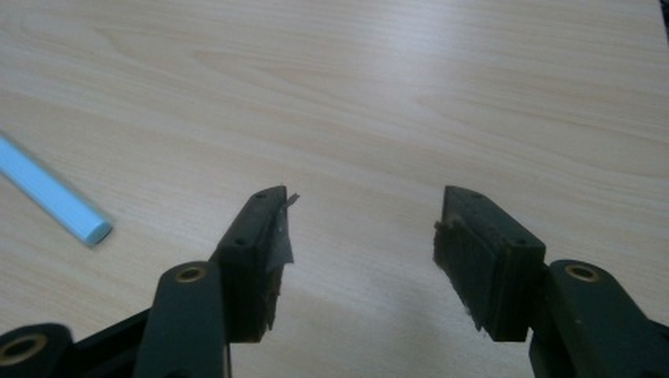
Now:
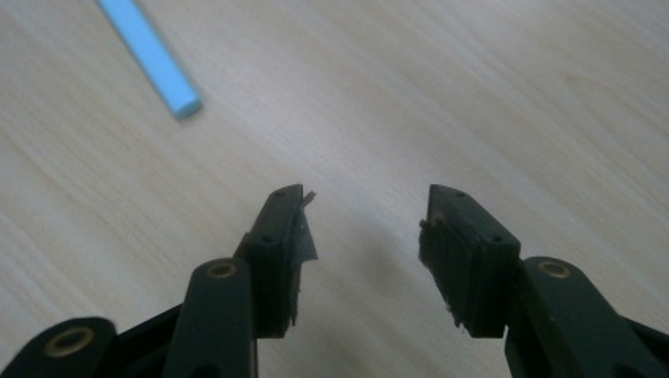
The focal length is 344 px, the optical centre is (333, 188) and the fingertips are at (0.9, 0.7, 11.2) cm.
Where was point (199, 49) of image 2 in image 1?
[104, 184]
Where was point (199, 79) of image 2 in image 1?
[107, 207]
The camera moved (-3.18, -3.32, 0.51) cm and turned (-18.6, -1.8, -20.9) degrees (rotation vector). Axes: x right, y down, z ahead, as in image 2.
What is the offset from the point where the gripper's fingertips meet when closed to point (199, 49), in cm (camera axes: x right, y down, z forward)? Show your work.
Match in image 1: (104, 184)
Lens distortion: small
Corrected for the turn = (104, 184) rotated by (18.6, 1.8, 20.9) degrees = (136, -18)
Disparity in y = -18 − 49 = -67 px
Pixels from centre = -18 − 188 = -206 px
Depth = (focal length × move down − pixels from centre × move ahead) / disparity = (344 × (-3.32) − (-206) × 0.51) / (-67) = (-1142.08 − (-105.06)) / (-67) = -1037.02 / (-67) = 15.5 cm
Right of the camera = (x − centre x) × depth / focal length = (199 − 333) × 15.5 / 344 = -6.0 cm
Down from the camera = (y − centre y) × depth / focal length = (49 − 188) × 15.5 / 344 = -6.3 cm
Offset = (right, down, depth) − fingertips = (-6.0, -6.3, 15.5) − (0.9, 0.7, 11.2) = (-6.9, -7.0, 4.3) cm
Between the fingers? no
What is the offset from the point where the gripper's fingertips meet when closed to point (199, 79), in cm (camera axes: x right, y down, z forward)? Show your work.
Match in image 1: (107, 207)
Lens distortion: small
Corrected for the turn = (107, 207) rotated by (18.6, 1.8, 20.9) degrees = (135, 10)
Disparity in y = 10 − 79 = -69 px
Pixels from centre = 10 − 188 = -178 px
Depth = (focal length × move down − pixels from centre × move ahead) / disparity = (344 × (-3.32) − (-178) × 0.51) / (-69) = (-1142.08 − (-90.78)) / (-69) = -1051.3 / (-69) = 15.2 cm
Right of the camera = (x − centre x) × depth / focal length = (199 − 333) × 15.2 / 344 = -5.9 cm
Down from the camera = (y − centre y) × depth / focal length = (79 − 188) × 15.2 / 344 = -4.8 cm
Offset = (right, down, depth) − fingertips = (-5.9, -4.8, 15.2) − (0.9, 0.7, 11.2) = (-6.8, -5.5, 4.0) cm
Between the fingers? no
